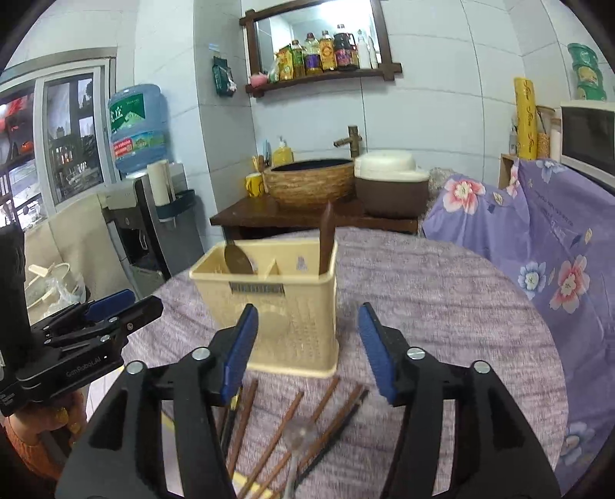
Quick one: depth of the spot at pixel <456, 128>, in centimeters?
Roughly 82.7 cm.
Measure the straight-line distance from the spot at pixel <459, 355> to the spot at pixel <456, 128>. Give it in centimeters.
Roughly 103.0 cm.
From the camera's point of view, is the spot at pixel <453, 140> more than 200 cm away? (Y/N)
N.
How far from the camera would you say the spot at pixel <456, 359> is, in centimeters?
Roughly 23.6 cm.
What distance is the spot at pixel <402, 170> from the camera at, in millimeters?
Roughly 594 mm.
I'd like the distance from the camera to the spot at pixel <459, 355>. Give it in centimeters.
Roughly 23.9 cm.
